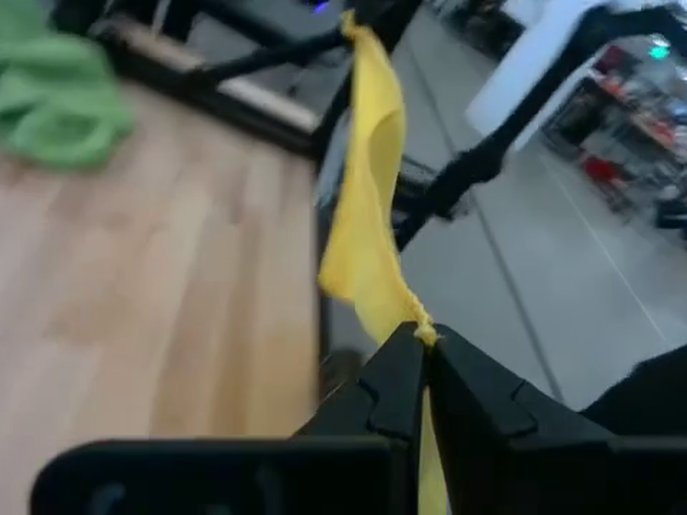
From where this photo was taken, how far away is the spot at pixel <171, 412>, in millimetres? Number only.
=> 365
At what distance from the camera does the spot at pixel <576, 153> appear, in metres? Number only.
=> 4.98
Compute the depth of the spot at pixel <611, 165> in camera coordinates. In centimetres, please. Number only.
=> 476
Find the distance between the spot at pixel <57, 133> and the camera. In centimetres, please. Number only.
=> 50
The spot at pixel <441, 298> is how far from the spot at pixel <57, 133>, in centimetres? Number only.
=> 199
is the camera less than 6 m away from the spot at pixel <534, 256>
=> yes
